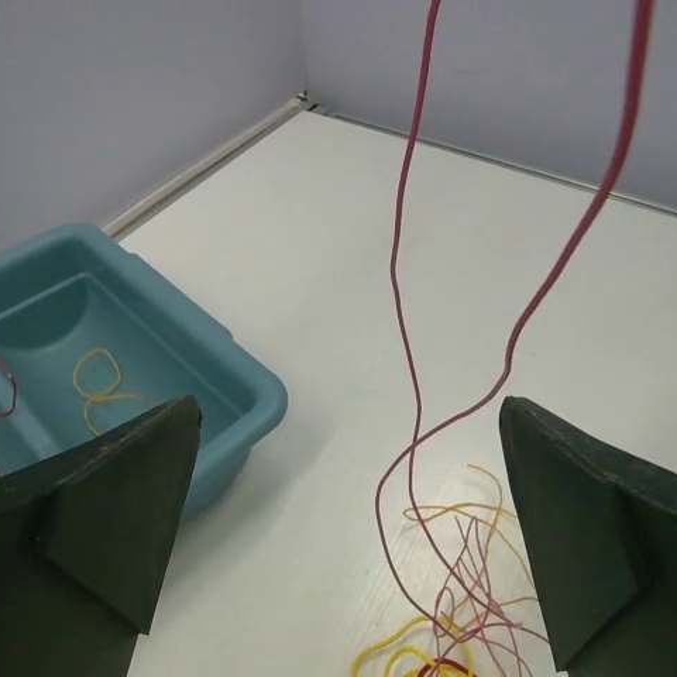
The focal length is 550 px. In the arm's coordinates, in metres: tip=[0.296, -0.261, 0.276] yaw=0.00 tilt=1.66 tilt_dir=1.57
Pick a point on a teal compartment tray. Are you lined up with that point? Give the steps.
Teal compartment tray: at (66, 295)
Spot straight below the gripper: (374, 668)
Offset right in the image ≈ -0.276 m
Offset up in the image ≈ 0.287 m
Image right, in the arm's axes = (cos(yaw), sin(yaw)) = (cos(0.00), sin(0.00)) = (1.000, 0.000)
Image up, in the arm's axes = (-sin(yaw), cos(yaw)) = (0.000, 1.000)
Move = offset right × image right + offset up × image up = -0.276 × (1.000, 0.000) + 0.287 × (0.000, 1.000) = (-0.276, 0.287) m
Goal = tip + move = (0.296, -0.261) + (-0.276, 0.287) = (0.020, 0.026) m
Length of the move = √((-0.276)² + 0.287²) = 0.398 m
Lined up (within 0.02 m)? 0.398 ≥ 0.02, so no
